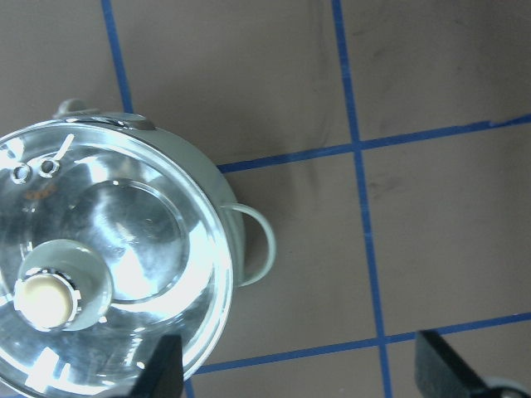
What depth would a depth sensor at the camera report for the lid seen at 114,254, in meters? 0.399 meters
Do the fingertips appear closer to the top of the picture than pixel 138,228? no
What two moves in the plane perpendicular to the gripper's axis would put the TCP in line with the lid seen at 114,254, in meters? 0.172 meters to the left, then 0.022 meters down
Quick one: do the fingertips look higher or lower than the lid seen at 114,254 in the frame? lower
